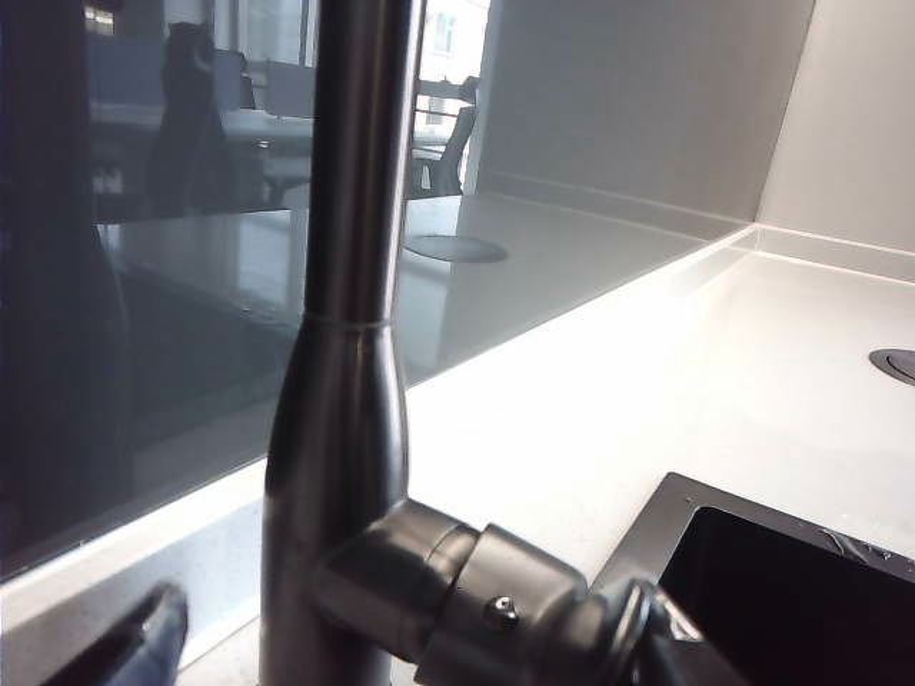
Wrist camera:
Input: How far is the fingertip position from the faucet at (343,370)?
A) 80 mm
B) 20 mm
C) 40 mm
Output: A) 80 mm
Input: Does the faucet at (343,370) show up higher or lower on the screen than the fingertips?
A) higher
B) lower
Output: A) higher
